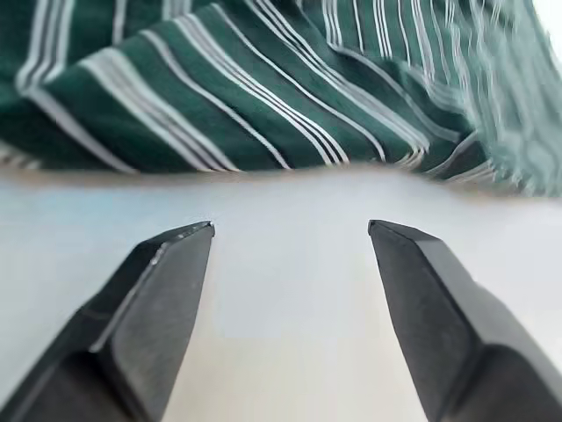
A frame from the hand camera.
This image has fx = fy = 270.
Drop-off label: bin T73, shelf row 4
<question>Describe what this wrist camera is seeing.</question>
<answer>Two dark gripper fingers reach in from the bottom of the view over a smooth, pale surface. Beyond them, a dark green fabric with white stripes lies in loose folds across the top of the photo.</answer>
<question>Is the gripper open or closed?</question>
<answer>It is open.</answer>
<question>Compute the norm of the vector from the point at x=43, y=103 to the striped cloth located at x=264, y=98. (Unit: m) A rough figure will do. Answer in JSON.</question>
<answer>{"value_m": 0.08}</answer>
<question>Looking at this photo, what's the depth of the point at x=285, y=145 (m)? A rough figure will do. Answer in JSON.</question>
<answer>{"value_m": 0.12}</answer>
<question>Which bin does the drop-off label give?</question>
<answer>The label gives bin T73.</answer>
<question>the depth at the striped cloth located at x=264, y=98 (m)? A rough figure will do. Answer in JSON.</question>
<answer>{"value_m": 0.12}</answer>
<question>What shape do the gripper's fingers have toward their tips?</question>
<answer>They are angular and taper toward their tips.</answer>
